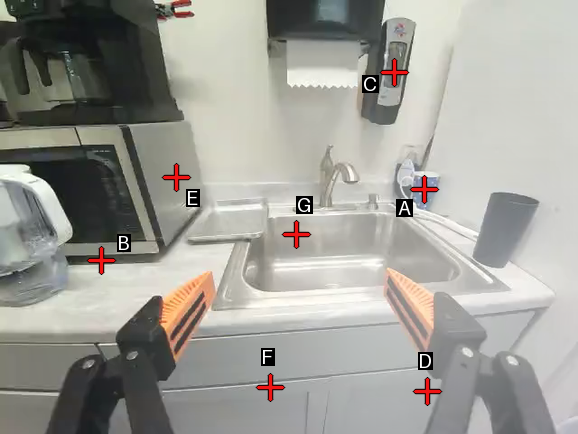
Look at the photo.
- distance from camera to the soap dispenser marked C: 69 cm
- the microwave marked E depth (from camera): 63 cm
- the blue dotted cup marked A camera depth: 79 cm
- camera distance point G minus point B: 29 cm
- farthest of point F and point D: Point D
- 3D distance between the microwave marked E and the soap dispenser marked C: 76 cm
